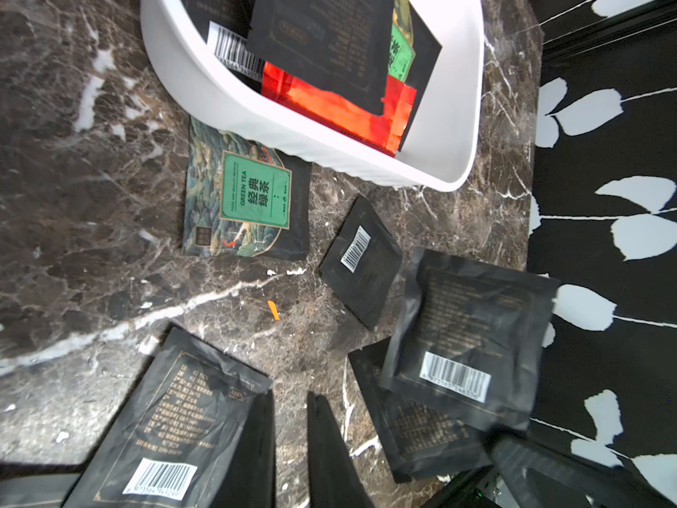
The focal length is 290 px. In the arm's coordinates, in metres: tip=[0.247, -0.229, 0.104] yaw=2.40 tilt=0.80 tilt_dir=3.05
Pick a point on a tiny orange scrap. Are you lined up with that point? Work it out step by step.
Tiny orange scrap: at (273, 310)
Spot straight below the gripper: (202, 339)
Gap right in the picture ≈ 0.049 m
Gap up in the picture ≈ 0.008 m
Picture right, in the arm's axes = (cos(yaw), sin(yaw)) = (cos(2.40), sin(2.40)) = (-0.737, 0.675)
Picture up, in the arm's axes = (-sin(yaw), cos(yaw)) = (-0.675, -0.737)
Move = gap right × picture right + gap up × picture up = 0.049 × (-0.737, 0.675) + 0.008 × (-0.675, -0.737) = (-0.042, 0.027) m
Goal = tip + move = (0.247, -0.229) + (-0.042, 0.027) = (0.205, -0.202) m
Length of the move = √((-0.042)² + 0.027²) = 0.050 m
Lined up (within 0.02 m)? 0.050 ≥ 0.02, so no
